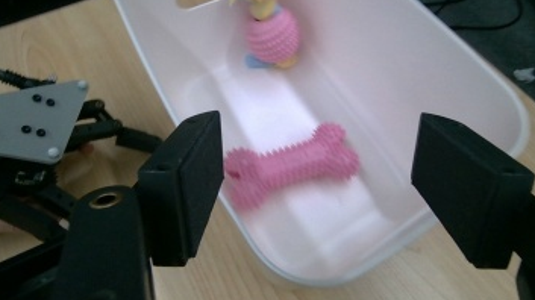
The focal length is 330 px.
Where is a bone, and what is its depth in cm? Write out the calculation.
Location: (294, 165)
Endpoints: (228, 184), (352, 148)
Apparent span = sqrt((352 - 228)^2 + (184 - 148)^2) = 129 px
True span: about 11.1 cm
Depth = focal length * true span / apparent span = 330 * 11.1 / 129 = 28.4 cm
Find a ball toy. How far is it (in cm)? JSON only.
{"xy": [272, 34], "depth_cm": 33.1}
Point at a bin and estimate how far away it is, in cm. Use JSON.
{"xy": [458, 70], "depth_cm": 22.5}
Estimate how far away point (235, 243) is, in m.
0.284
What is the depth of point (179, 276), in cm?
26.8
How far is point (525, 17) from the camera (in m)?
1.435
